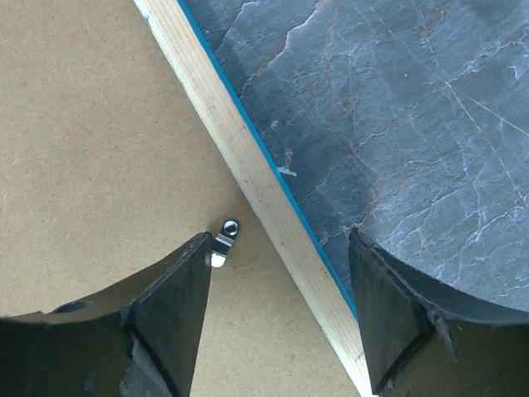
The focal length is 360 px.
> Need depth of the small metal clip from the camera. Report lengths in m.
0.158 meters
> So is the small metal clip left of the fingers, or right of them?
left
